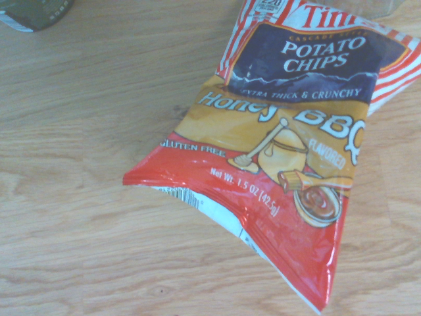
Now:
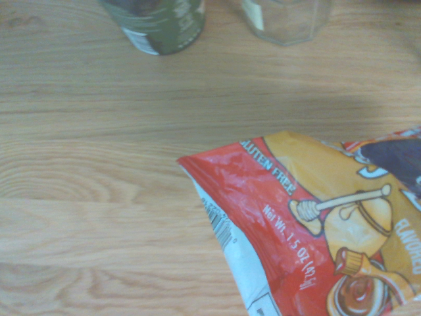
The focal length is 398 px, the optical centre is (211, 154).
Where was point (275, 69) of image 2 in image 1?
[151, 24]
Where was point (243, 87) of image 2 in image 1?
[119, 51]
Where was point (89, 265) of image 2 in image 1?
out of view
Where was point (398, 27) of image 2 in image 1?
out of view
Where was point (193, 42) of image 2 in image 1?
[65, 11]
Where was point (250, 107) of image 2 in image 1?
[128, 71]
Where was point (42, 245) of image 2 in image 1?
out of view
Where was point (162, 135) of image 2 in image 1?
[39, 116]
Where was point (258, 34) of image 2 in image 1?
out of view
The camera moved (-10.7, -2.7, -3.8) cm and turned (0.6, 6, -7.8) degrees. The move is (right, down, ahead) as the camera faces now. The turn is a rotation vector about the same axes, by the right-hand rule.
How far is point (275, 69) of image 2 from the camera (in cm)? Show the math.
Match in image 1: (151, 24)
Lens distortion: small
Without the rotation = (151, 24) rotated by (-0.6, -6, 7.8) degrees = (126, 16)
Parallax in x = 126 − 275 = -149 px
Pixels from centre = 126 − 211 = -85 px
Depth = (focal length × move right − pixels from centre × move ahead) / parallax = (398 × (-10.7) − (-85) × (-3.8)) / (-149) = (-4258.6 − 323) / (-149) = -4581.6 / (-149) = 30.7 cm
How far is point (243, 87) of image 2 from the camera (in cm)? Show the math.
Match in image 1: (119, 51)
Lens distortion: small
Without the rotation = (119, 51) rotated by (-0.6, -6, 7.8) degrees = (89, 38)
Parallax in x = 89 − 243 = -154 px
Pixels from centre = 89 − 211 = -122 px
Depth = (focal length × move right − pixels from centre × move ahead) / parallax = (398 × (-10.7) − (-122) × (-3.8)) / (-154) = (-4258.6 − 463.6) / (-154) = -4722.2 / (-154) = 30.7 cm
